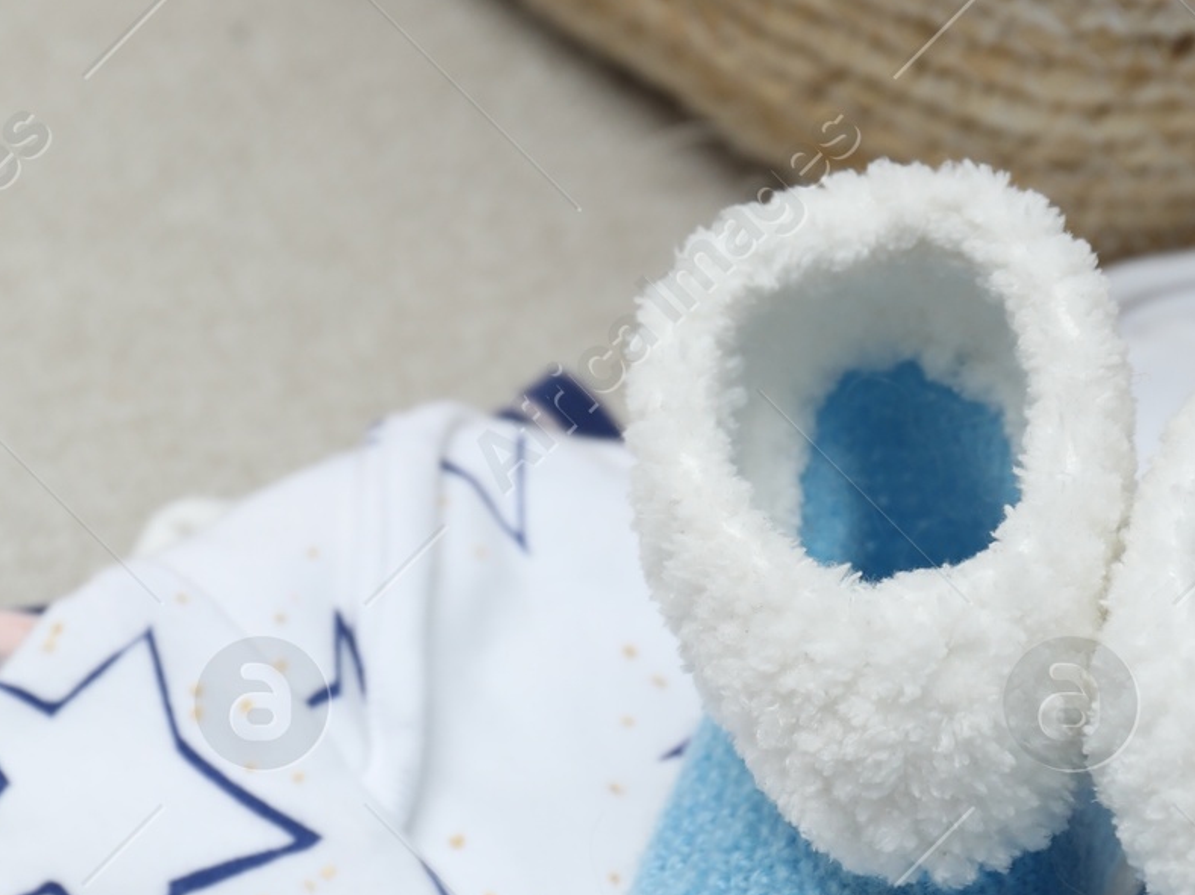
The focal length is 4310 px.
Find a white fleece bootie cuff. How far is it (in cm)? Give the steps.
Position in the image: (933, 636)
Endpoints: (867, 170), (897, 876)
Span in pixels = sqrt((897 - 867)^2 + (876 - 170)^2) = 707 px
Actual span ≈ 6.7 cm
Depth = focal length * actual span / span in pixels = 4310 * 6.7 / 707 = 40.8 cm
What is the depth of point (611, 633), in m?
0.493
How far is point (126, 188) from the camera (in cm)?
59.6
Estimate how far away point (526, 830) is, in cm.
47.4
